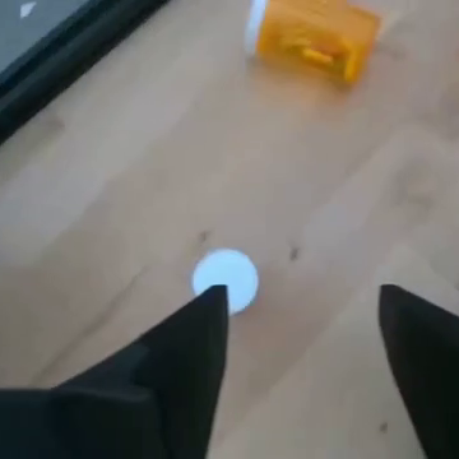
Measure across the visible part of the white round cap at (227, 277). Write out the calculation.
Actual span ≈ 2.7 cm
Edges: (199, 261), (256, 295)
Apparent span = √((256 - 199)² + (295 - 261)²) = 66 px
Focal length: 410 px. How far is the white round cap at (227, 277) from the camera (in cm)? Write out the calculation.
Depth = focal length · actual span / apparent span = 410 · 2.7 / 66 = 16.8 cm
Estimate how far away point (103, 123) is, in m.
0.241
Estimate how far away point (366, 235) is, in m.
0.231
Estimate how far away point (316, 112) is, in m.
0.245
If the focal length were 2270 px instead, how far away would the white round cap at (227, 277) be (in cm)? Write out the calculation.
Depth = focal length · actual span / apparent span = 2270 · 2.7 / 66 = 92.9 cm
